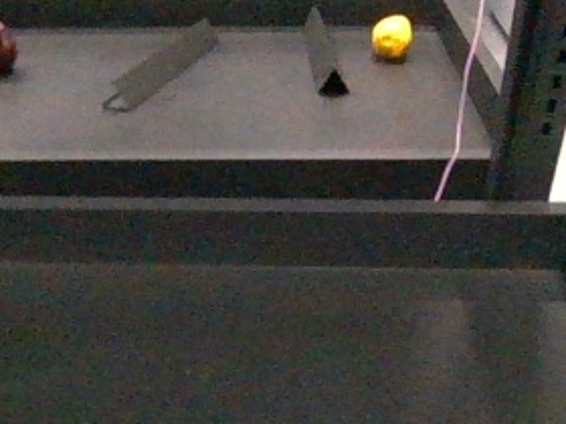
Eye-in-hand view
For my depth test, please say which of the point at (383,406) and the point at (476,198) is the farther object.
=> the point at (476,198)
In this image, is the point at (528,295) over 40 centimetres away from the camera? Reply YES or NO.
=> YES
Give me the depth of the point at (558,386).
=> 70.8 centimetres
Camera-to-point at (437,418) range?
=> 66.7 centimetres
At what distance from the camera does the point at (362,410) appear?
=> 67.4 centimetres
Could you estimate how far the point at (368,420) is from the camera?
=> 66.1 centimetres
